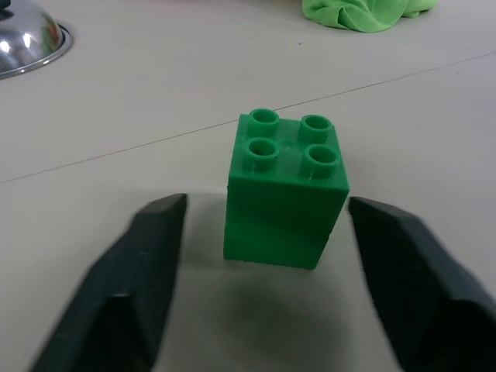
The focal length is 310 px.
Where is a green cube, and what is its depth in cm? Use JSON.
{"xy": [288, 189], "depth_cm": 8.4}
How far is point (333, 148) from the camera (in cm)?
9.3
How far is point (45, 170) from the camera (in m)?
0.131
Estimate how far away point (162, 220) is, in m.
0.078
